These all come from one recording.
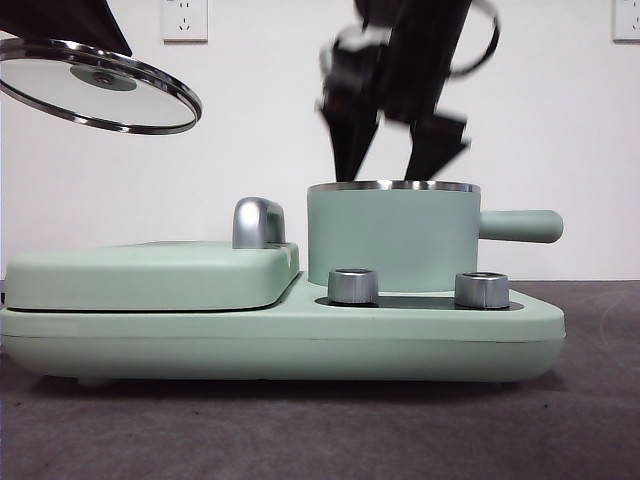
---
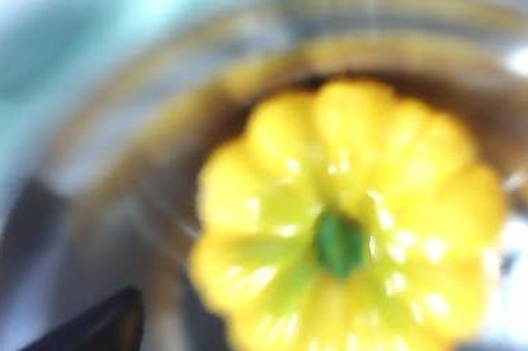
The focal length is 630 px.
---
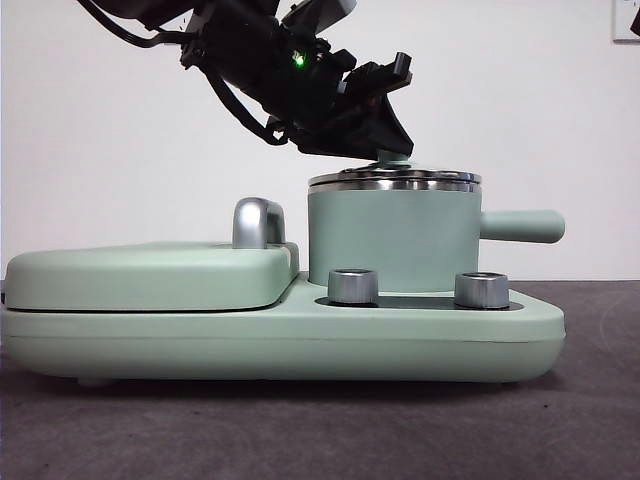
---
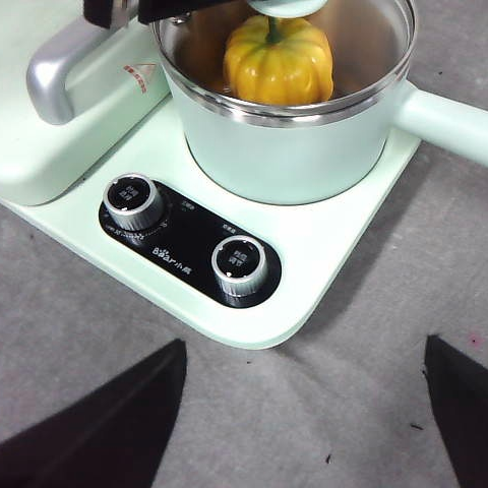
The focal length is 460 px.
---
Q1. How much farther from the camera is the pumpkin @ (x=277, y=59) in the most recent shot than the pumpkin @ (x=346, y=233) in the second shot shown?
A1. 17.3cm.

